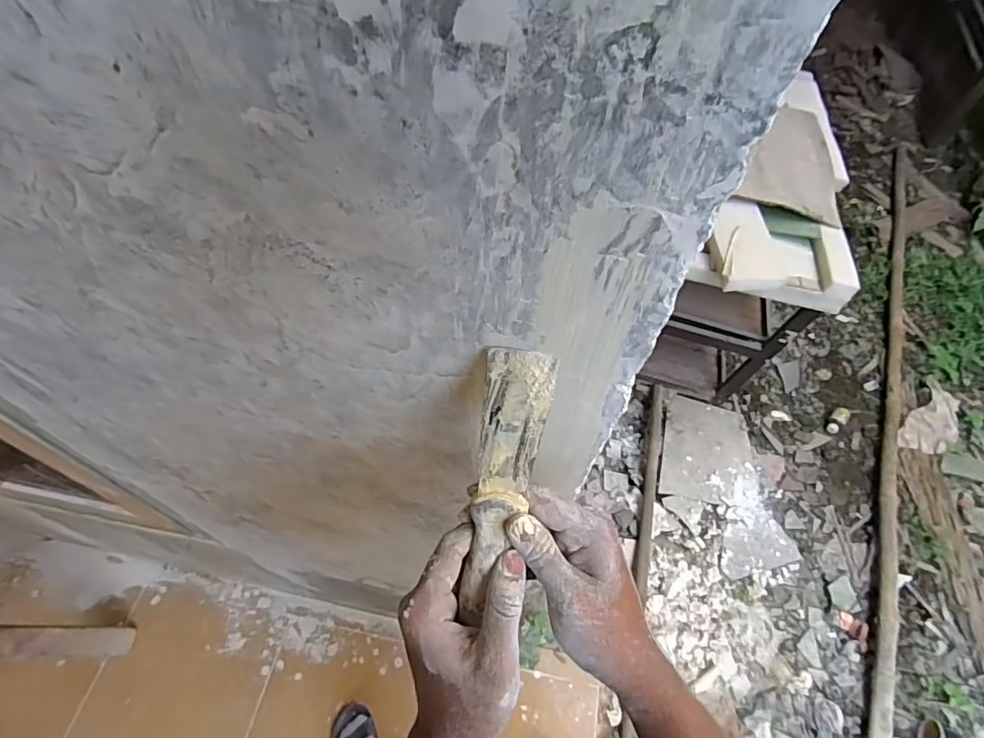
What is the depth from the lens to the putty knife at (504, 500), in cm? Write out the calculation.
Edge pixels: (513, 349), (478, 627)
Physical size across the line of sight ≈ 15.7 cm
Apparent size = √((513 − 478)² + (627 − 349)²) = 280 px
Focal length ≈ 520 px
Distance from the camera = focal length × physical size ÷ apparent size = 520 × 15.7 ÷ 280 = 29.2 cm
